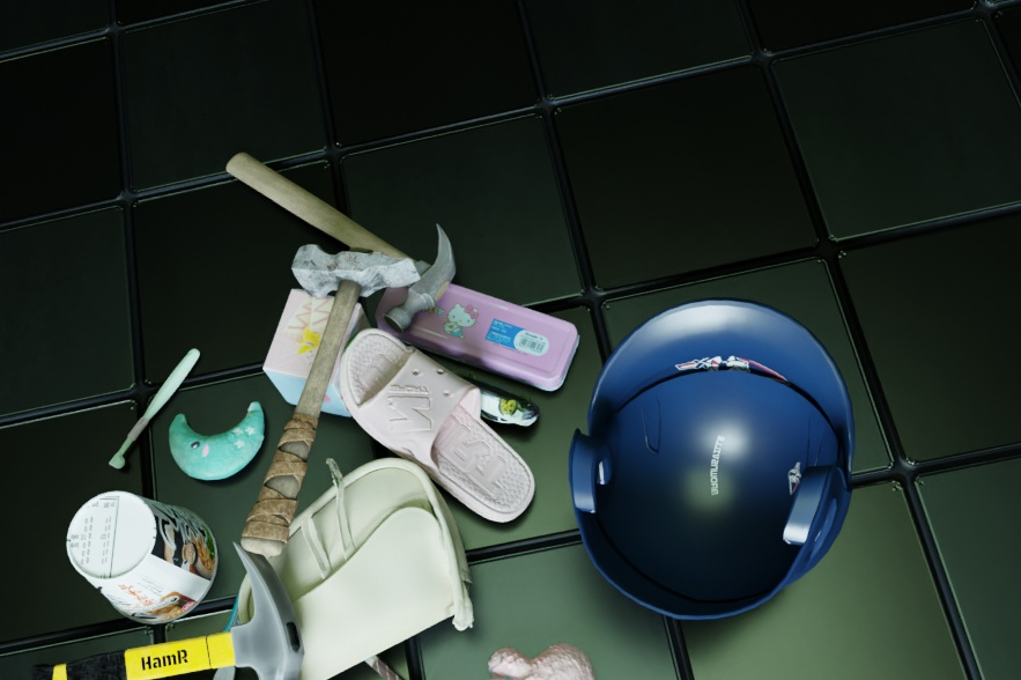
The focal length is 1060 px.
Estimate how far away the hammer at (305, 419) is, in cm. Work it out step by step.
Opposite edges: (389, 255), (242, 548)
Real span across the line of sight ≈ 30.4 cm
Apparent span = √((389 - 242)² + (548 - 255)²) = 328 px
Depth = focal length · real span / apparent span = 1060 · 30.4 / 328 = 98.2 cm
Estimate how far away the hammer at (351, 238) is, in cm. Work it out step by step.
Opposite edges: (235, 154), (413, 320)
Real span across the line of sight ≈ 26.8 cm
Apparent span = √((413 - 235)² + (320 - 154)²) = 243 px
Depth = focal length · real span / apparent span = 1060 · 26.8 / 243 = 116.9 cm
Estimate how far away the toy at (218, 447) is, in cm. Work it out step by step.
Opposite edges: (168, 440), (264, 440)
Real span across the line of sight ≈ 10.1 cm
Apparent span = 264 - 168 = 96 px
Depth = focal length · real span / apparent span = 1060 · 10.1 / 96 = 111.5 cm
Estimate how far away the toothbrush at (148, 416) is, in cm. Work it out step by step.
Opposite edges: (197, 348), (113, 468)
Real span across the line of sight ≈ 15.7 cm
Apparent span = √((197 - 113)² + (468 - 348)²) = 146 px
Depth = focal length · real span / apparent span = 1060 · 15.7 / 146 = 114.0 cm
